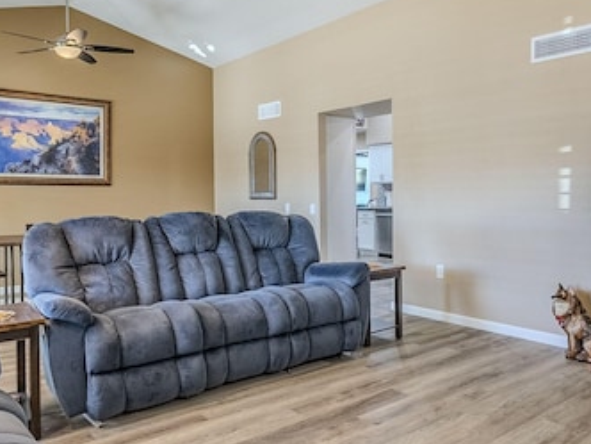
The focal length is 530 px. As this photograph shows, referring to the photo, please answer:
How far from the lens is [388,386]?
128 inches

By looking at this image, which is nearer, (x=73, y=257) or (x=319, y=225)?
(x=73, y=257)

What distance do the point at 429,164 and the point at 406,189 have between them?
36cm

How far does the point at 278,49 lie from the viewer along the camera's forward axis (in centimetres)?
642

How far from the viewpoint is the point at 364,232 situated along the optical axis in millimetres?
8950

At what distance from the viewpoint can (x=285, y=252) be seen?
4095mm

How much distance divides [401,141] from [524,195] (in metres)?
1.33

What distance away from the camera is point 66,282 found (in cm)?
315

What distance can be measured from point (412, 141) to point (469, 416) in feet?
8.99

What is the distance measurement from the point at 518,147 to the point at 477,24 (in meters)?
1.10

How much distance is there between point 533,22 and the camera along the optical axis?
390 cm

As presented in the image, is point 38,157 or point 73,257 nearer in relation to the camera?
point 73,257

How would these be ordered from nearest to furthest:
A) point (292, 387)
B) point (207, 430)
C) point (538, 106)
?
point (207, 430), point (292, 387), point (538, 106)

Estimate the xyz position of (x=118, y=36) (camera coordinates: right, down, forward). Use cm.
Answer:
(-242, -255, 710)

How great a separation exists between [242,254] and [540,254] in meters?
2.25

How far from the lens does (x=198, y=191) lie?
786 cm

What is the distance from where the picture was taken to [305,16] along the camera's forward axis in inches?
223

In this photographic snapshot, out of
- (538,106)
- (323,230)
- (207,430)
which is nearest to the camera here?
(207,430)

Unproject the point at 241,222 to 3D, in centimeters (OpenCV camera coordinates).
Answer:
(-42, -1, 409)

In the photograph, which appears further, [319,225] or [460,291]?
[319,225]

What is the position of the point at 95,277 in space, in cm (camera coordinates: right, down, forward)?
(-122, 33, 330)

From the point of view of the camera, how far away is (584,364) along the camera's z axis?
3534mm

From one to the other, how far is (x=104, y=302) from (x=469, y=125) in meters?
3.15
